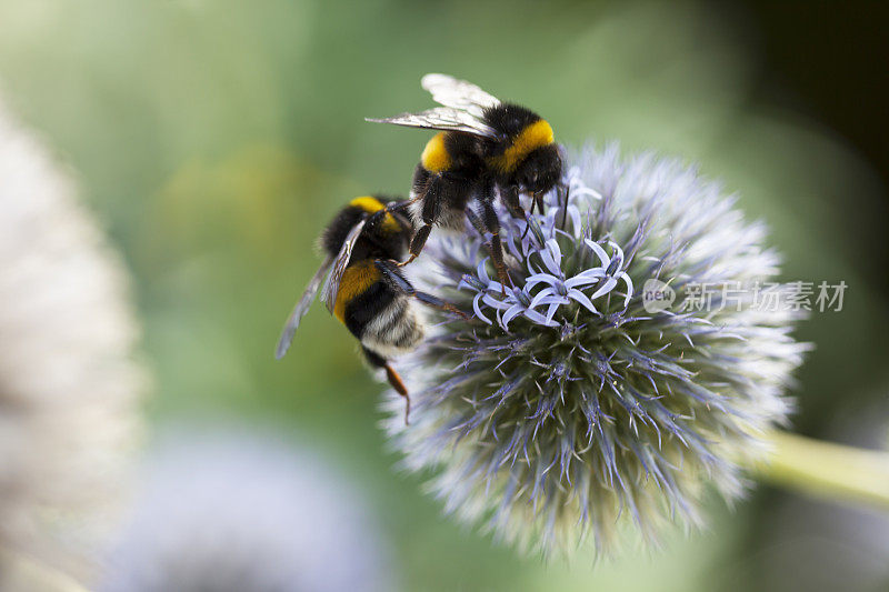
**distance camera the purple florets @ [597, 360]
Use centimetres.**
It's about 10.3 centimetres away.

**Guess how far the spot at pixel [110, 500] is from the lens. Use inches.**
About 5.3 inches.

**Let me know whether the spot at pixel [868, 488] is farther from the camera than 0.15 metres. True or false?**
False

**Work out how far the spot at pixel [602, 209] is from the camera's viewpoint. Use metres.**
0.108 metres from the camera.

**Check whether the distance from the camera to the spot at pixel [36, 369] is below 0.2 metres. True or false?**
True

